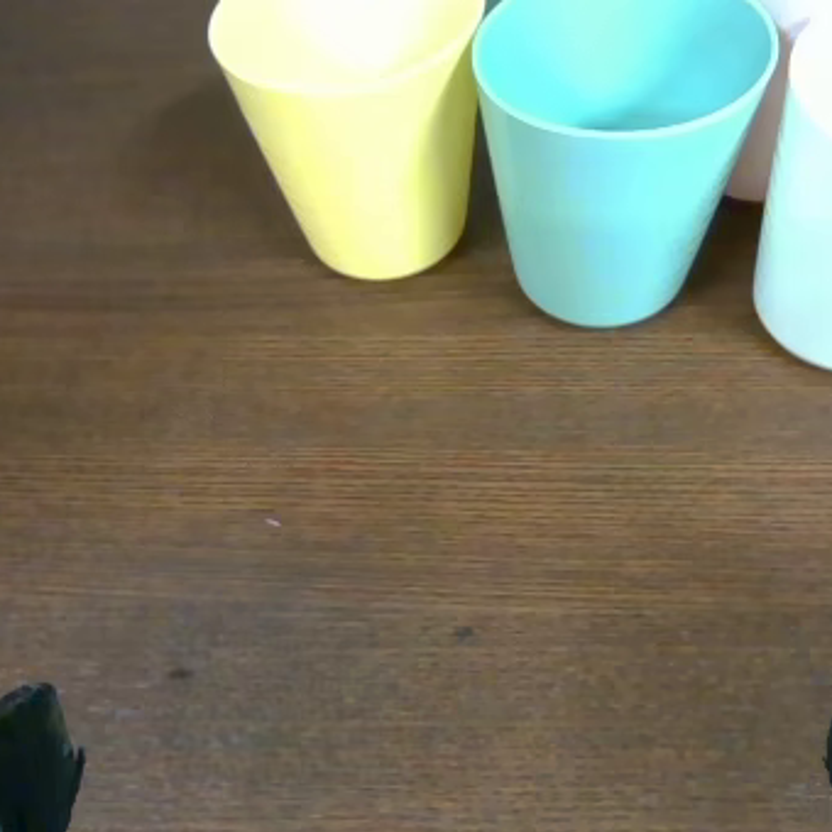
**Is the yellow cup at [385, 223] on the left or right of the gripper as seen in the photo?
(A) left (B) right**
(A) left

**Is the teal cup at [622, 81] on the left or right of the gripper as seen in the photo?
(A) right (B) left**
(A) right

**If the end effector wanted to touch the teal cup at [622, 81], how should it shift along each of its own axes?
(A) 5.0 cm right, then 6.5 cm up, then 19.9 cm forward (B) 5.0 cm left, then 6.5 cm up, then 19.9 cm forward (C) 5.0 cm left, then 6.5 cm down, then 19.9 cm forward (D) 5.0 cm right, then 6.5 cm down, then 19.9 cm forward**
(A) 5.0 cm right, then 6.5 cm up, then 19.9 cm forward

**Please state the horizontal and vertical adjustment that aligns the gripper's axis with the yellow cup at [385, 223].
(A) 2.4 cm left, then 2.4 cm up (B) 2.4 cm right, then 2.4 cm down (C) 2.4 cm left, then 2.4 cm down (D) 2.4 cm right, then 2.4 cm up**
(A) 2.4 cm left, then 2.4 cm up

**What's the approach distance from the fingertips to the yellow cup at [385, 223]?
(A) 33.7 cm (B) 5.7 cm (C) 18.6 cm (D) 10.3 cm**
(C) 18.6 cm

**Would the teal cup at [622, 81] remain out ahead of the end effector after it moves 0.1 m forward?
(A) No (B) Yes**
(B) Yes

